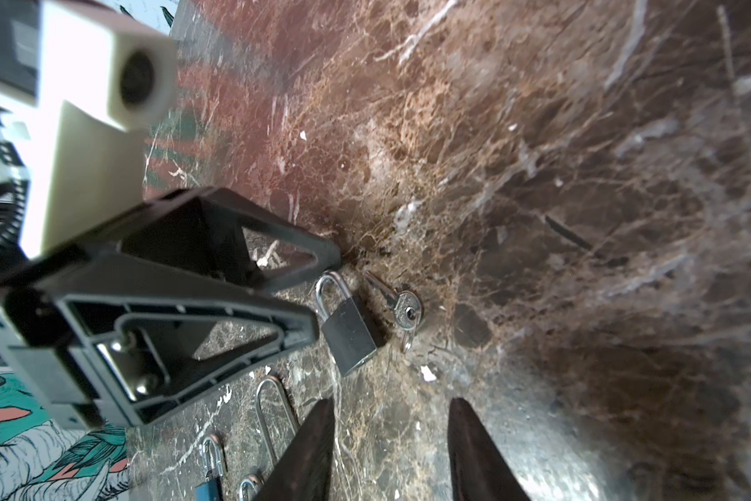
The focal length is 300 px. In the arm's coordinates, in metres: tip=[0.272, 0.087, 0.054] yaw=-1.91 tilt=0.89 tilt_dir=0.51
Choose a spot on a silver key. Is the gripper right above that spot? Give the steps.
Silver key: at (406, 309)
Spot straight below the gripper: (454, 377)
Gap right in the picture: about -0.024 m
Gap up in the picture: about 0.025 m
Picture right, in the arm's axes = (cos(yaw), sin(yaw)) = (cos(-1.91), sin(-1.91)) = (-0.333, -0.943)
Picture up, in the arm's axes = (-sin(yaw), cos(yaw)) = (0.943, -0.333)
Move = gap right * picture right + gap up * picture up = -0.024 * (-0.333, -0.943) + 0.025 * (0.943, -0.333) = (0.032, 0.014) m
New position = tip + move = (0.272, 0.087) + (0.032, 0.014) = (0.304, 0.101) m
Distance to move = sqrt(0.032^2 + 0.014^2) = 0.035 m
Lined up (within 0.02 m)? 0.035 >= 0.02, so no
